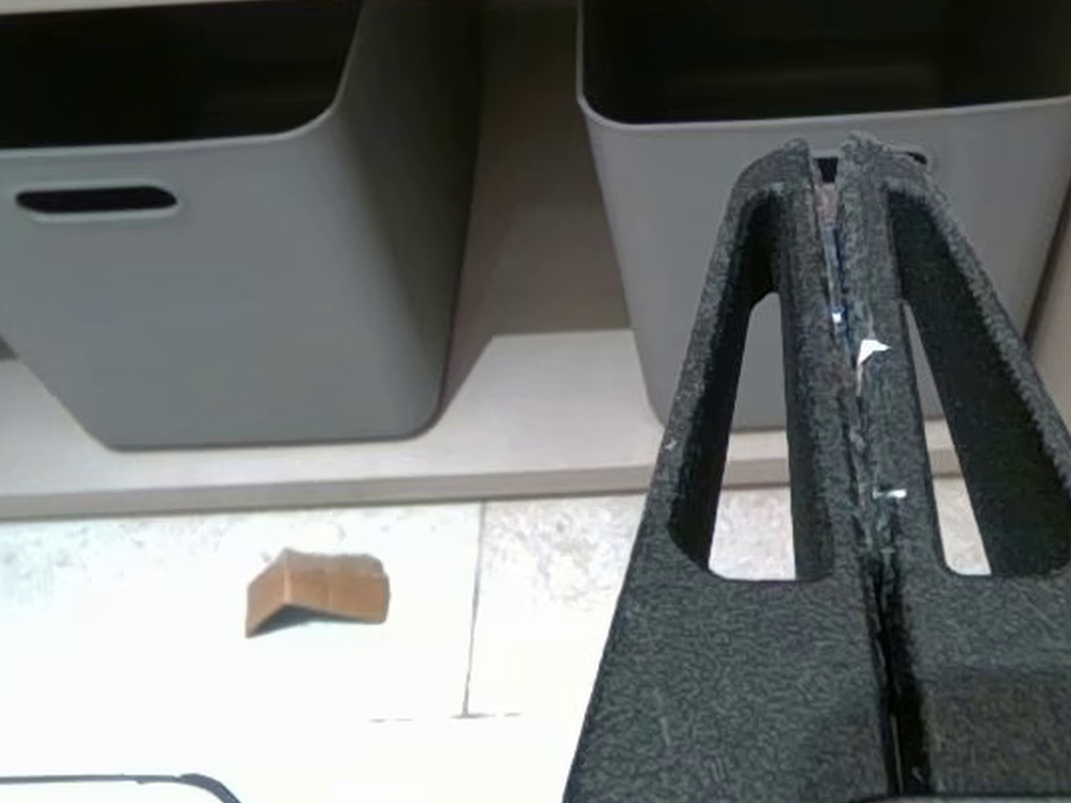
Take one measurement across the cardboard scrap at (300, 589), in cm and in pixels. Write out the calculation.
Real span ≈ 8.7 cm
Edges: (247, 595), (386, 582)
Span in the image = √((386 - 247)² + (595 - 582)²) = 140 px
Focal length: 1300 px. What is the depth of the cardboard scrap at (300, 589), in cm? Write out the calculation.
Depth = focal length · real span / span in the image = 1300 · 8.7 / 140 = 80.8 cm
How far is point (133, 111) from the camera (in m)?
0.88
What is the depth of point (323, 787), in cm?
74.4
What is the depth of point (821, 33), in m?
0.92
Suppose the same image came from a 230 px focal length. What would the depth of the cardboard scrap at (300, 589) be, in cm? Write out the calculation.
Depth = focal length · real span / span in the image = 230 · 8.7 / 140 = 14.3 cm
